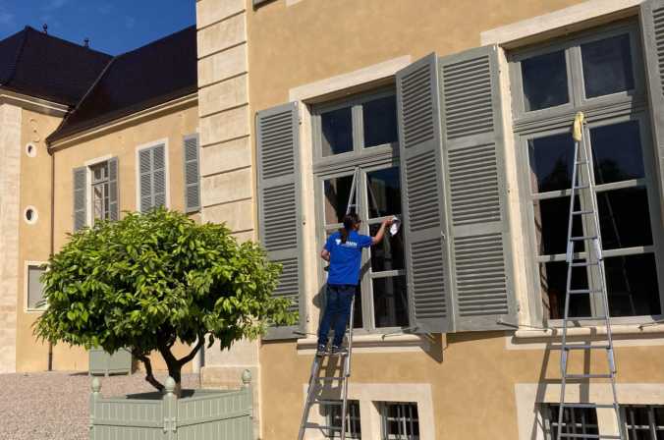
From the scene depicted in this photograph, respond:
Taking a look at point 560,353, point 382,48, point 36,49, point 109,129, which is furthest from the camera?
point 36,49

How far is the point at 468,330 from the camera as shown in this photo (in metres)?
5.65

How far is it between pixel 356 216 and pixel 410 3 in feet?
6.14

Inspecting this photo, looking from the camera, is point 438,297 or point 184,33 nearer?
point 438,297

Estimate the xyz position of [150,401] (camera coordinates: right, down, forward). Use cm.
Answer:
(-125, 125, 513)

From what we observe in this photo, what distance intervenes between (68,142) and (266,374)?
12.7 metres

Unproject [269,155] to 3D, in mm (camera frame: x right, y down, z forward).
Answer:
(-599, -618, 7152)

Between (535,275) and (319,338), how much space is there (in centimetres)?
184

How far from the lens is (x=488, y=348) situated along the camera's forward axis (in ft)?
18.3

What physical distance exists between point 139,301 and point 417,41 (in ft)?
10.3

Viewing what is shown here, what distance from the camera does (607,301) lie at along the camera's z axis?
17.1 ft

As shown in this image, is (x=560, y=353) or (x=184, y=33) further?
(x=184, y=33)

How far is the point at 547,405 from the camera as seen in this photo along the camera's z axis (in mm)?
5387

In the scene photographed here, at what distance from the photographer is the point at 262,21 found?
24.4 ft

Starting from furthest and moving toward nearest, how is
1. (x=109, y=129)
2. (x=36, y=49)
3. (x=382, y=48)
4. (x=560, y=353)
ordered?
(x=36, y=49)
(x=109, y=129)
(x=382, y=48)
(x=560, y=353)

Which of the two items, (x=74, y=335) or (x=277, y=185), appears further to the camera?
(x=277, y=185)

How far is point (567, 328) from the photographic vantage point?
208 inches

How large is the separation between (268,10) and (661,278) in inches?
175

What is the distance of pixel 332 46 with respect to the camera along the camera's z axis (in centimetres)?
683

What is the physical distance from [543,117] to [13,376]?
45.6ft

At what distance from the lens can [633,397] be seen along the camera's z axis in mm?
4953

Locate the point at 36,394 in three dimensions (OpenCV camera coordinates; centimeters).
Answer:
(-467, 276, 1178)

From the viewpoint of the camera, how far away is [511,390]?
547 cm
